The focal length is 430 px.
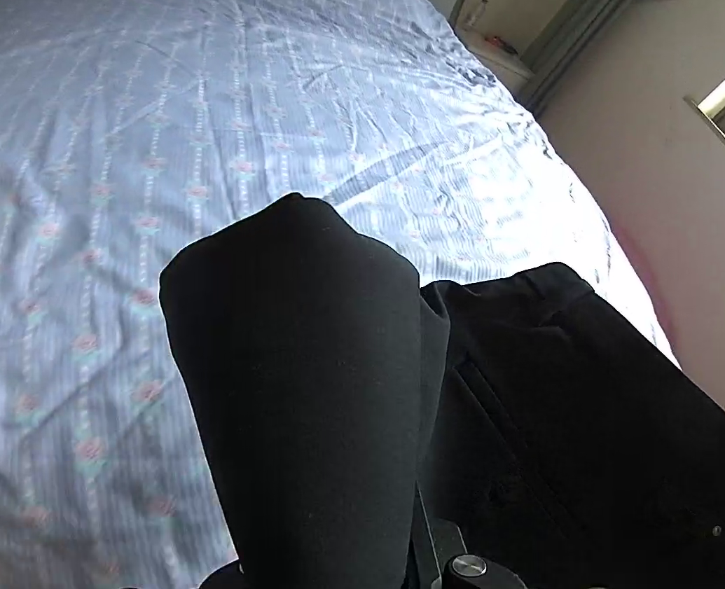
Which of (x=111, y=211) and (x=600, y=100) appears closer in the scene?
(x=111, y=211)

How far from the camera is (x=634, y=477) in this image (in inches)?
6.61

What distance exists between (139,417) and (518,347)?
26.0 cm

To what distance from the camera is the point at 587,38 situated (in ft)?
4.905

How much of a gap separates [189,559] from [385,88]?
30.36 inches

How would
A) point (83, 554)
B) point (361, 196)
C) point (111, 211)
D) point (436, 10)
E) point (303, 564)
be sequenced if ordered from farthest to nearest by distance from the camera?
point (436, 10)
point (361, 196)
point (111, 211)
point (83, 554)
point (303, 564)

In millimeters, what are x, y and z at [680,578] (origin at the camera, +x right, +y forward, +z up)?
(153, 127, -124)

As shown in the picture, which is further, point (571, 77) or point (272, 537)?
point (571, 77)

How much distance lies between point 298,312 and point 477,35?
2.188 metres

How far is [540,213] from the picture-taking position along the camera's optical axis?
70.8 cm

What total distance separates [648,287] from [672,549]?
1612 mm

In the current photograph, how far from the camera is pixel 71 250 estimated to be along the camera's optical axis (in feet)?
1.061

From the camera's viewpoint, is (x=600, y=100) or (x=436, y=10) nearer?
(x=436, y=10)

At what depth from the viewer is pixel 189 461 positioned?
27.0 centimetres

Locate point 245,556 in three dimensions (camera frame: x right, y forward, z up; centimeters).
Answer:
(-2.3, 6.9, -4.9)

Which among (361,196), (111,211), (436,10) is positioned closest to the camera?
(111,211)

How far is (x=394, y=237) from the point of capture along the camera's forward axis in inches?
19.87

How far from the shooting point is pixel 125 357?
29.2cm

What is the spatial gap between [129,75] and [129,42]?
136mm

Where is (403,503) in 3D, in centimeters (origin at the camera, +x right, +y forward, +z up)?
(0.9, 8.1, -4.3)

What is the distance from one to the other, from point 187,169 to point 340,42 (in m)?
0.561

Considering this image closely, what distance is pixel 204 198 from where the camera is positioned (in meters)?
0.423

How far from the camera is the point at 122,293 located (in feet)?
1.052
